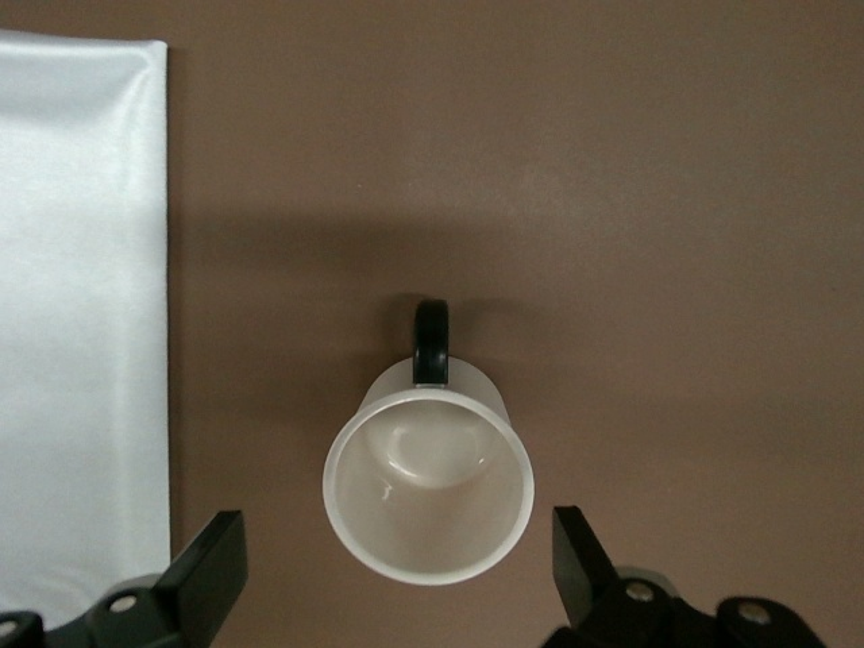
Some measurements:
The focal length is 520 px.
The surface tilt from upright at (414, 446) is 86°.
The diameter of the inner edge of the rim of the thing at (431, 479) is 90mm.
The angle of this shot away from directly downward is 11°.
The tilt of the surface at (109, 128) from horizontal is 0°.
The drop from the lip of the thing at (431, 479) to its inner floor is 81mm.
